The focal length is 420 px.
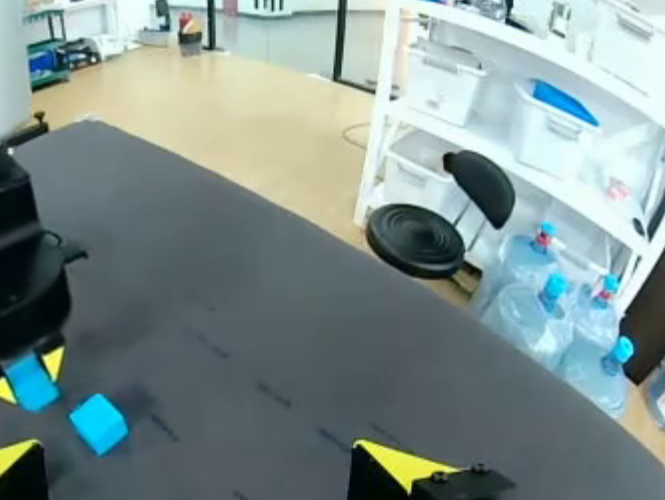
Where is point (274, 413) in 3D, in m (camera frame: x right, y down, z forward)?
(-0.042, 0.129, 0.317)

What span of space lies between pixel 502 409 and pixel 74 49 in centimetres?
430.3

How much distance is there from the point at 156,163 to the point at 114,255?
8.56 inches

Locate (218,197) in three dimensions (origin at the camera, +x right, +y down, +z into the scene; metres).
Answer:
(-0.146, -0.071, 0.536)

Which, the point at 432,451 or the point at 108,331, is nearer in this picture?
the point at 432,451

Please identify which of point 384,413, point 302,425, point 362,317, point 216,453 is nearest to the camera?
point 216,453

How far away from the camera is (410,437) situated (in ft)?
1.059

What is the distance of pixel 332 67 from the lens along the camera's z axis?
3.422m

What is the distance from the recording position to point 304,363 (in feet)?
1.185

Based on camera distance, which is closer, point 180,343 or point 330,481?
point 330,481

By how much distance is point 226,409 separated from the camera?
0.310m

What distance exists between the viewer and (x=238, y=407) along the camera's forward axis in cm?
31.4

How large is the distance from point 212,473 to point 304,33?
3.731m

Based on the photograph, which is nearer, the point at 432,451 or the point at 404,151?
the point at 432,451

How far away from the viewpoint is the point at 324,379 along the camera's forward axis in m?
0.352

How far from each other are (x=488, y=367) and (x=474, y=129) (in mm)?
1248

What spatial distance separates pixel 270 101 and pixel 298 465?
2888 mm

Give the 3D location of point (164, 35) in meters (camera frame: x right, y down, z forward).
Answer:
(-1.514, -2.226, 3.632)

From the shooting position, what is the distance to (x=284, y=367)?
0.354 meters

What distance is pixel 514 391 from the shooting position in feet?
1.249

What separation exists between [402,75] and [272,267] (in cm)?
319.9

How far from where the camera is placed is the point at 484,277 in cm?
137.3

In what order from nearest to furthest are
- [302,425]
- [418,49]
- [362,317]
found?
1. [302,425]
2. [362,317]
3. [418,49]
